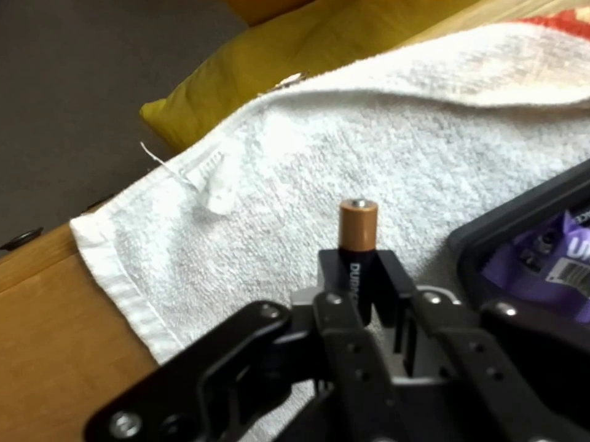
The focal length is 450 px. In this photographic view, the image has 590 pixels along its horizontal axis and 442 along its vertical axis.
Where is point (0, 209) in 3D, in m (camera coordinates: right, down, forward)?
(-0.657, -0.025, 0.982)

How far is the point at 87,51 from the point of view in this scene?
0.91 m

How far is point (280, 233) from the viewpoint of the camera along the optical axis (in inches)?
8.22

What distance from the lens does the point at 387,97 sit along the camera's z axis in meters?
0.20

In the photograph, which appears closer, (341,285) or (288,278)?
(341,285)

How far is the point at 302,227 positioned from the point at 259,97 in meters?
0.06

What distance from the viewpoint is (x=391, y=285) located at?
0.14 meters

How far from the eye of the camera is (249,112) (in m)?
0.20

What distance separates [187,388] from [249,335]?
2.2 cm

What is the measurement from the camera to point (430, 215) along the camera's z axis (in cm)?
21.0

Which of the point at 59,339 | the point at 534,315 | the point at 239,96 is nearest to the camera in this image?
the point at 534,315

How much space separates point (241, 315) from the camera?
0.12 metres

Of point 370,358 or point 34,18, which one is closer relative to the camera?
point 370,358

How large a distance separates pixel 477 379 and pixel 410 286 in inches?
1.98

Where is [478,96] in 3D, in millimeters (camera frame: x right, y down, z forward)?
(77, -52, 193)

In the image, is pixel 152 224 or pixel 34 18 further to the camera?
pixel 34 18

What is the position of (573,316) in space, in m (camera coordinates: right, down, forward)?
(0.117, 0.040, 0.194)

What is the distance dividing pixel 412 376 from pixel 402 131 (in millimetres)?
111

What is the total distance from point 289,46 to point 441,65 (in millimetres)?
295

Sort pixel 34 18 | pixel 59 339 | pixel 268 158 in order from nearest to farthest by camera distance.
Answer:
pixel 268 158, pixel 59 339, pixel 34 18

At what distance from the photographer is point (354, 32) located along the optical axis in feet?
1.42

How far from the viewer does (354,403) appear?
79 millimetres

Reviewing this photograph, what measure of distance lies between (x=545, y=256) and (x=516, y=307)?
7.7 cm
